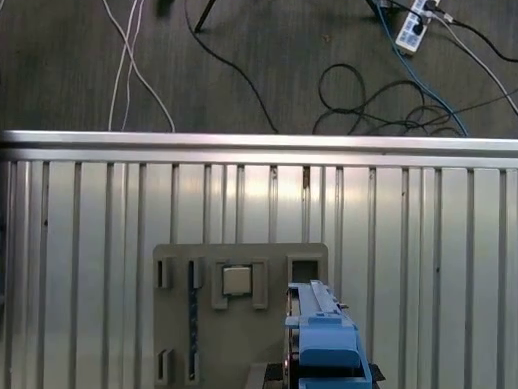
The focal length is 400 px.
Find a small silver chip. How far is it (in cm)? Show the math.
Position in the image: (236, 280)
Opposite edges: (237, 266), (237, 295)
Size in pixels = 295 - 266 = 29 px
Physical size ≈ 3.4 cm
Depth = focal length * physical size / size in pixels = 400 * 3.4 / 29 = 46.9 cm
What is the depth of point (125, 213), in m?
0.485
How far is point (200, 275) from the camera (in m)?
0.459
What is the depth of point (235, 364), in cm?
46.9
